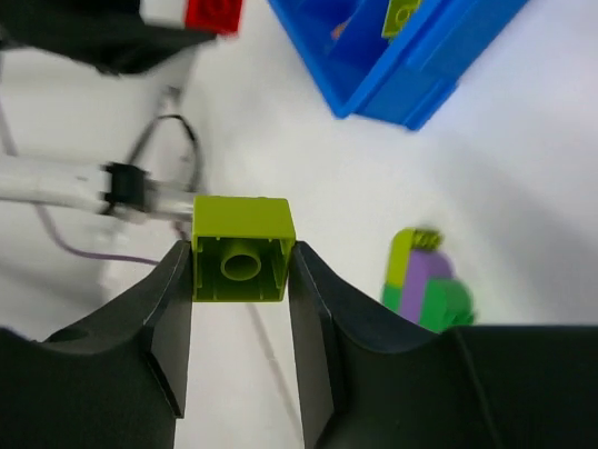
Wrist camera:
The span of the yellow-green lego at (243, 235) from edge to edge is 0.031 metres.
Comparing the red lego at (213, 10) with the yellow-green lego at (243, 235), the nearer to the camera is the yellow-green lego.
